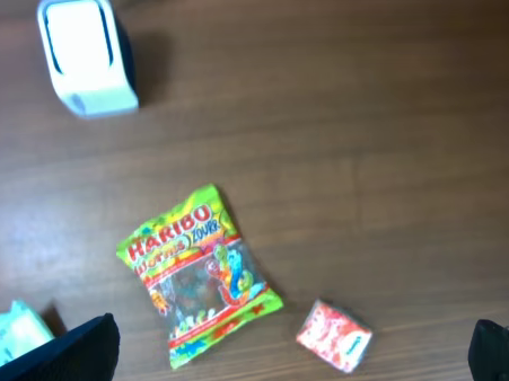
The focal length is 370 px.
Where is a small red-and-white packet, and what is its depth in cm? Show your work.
Pixel: (333, 336)
Edge pixels: (307, 318), (363, 355)
Size in pixels = √((363 − 307)² + (355 − 318)²) = 67 px
Actual size ≈ 7.2 cm
Depth = focal length × actual size / size in pixels = 370 × 7.2 / 67 = 39.8 cm
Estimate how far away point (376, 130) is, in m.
0.495
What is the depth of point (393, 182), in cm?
47.9
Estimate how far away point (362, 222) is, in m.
0.467
